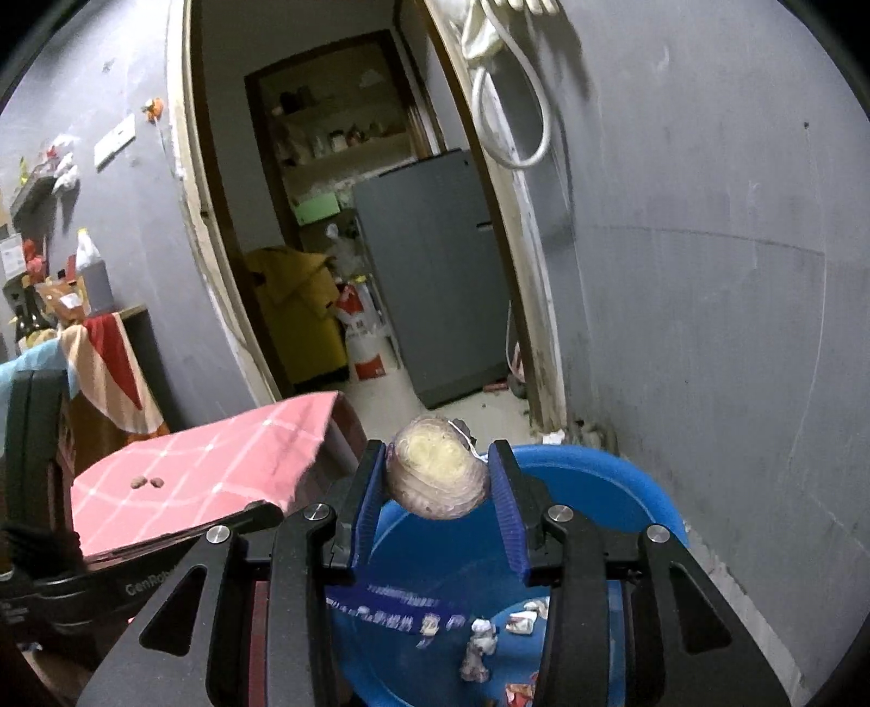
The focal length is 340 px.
Could you tell me the width of the pale round vegetable scrap at (436, 479)?
Answer: 0.033m
Tell which is farther away: the grey fridge at (424, 219) or the blue bucket at (454, 560).
Answer: the grey fridge
What distance separates the pale round vegetable scrap at (436, 479) from the blue bucket at (454, 560)?
Answer: 0.288m
Compute the depth of the pale round vegetable scrap at (436, 479) in camera coordinates.
Answer: 0.111m
